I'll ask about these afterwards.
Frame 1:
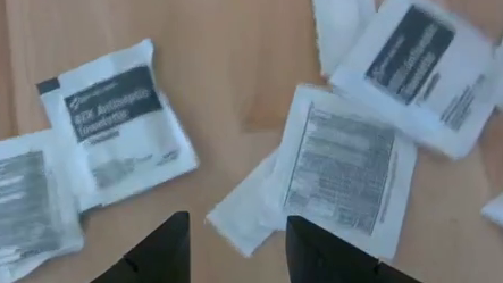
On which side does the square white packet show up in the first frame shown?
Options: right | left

left

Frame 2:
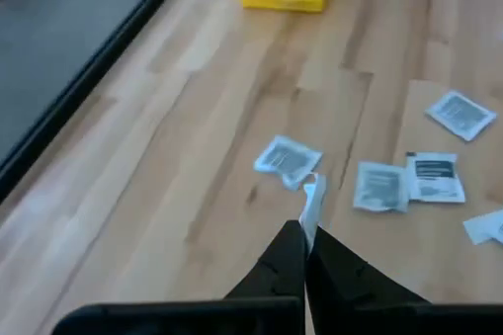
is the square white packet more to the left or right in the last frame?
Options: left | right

right

